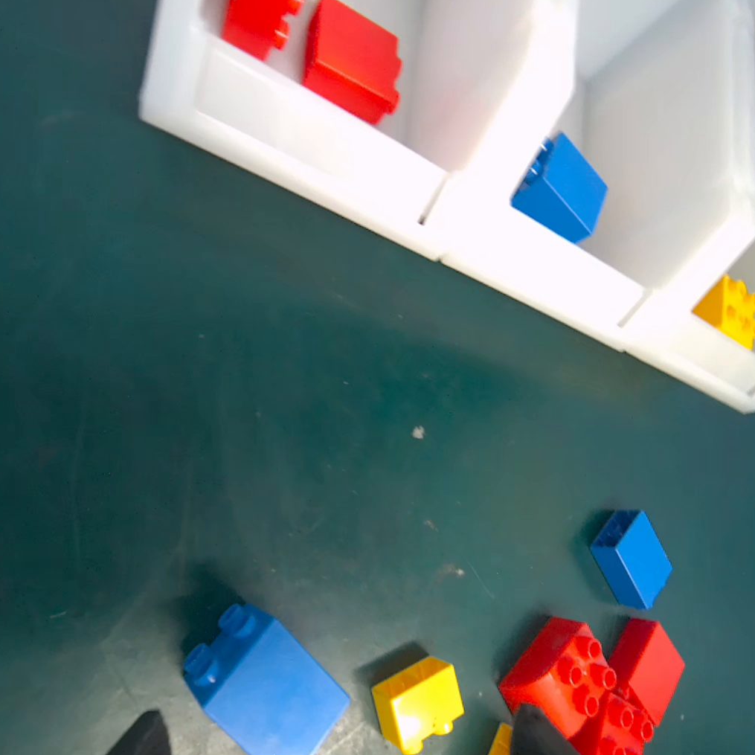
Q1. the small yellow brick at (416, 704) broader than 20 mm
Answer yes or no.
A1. yes

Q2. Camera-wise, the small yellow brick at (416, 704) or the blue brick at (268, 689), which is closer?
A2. It's the blue brick.

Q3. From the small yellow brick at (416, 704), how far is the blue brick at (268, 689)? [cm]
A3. I'd say 7.0 cm.

